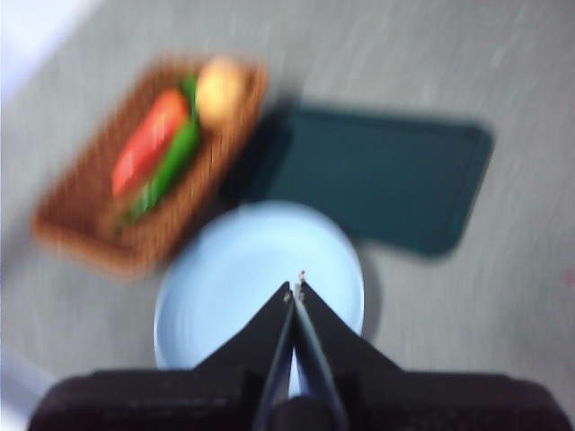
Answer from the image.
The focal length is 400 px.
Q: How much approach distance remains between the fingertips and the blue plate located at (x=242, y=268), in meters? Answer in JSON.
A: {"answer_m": 0.264}
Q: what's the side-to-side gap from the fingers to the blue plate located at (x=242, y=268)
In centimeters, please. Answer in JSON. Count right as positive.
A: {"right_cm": -5.5}
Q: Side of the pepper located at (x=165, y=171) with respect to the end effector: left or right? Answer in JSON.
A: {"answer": "left"}
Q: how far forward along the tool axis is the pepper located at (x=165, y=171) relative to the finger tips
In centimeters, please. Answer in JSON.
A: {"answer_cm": 36.5}
